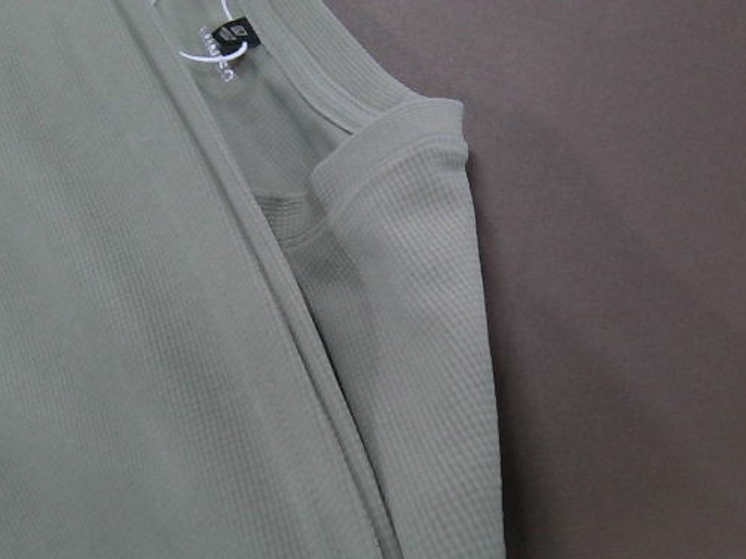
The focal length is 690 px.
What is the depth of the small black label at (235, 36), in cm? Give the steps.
Actual size ≈ 1.4 cm
Edge pixels: (219, 45), (252, 28)
Size in pixels = √((252 − 219)² + (45 − 28)²) = 37 px
Distance = focal length × actual size ÷ size in pixels = 690 × 1.4 ÷ 37 = 26.1 cm
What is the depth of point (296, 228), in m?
0.245
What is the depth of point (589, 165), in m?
0.228
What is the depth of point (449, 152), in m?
0.233
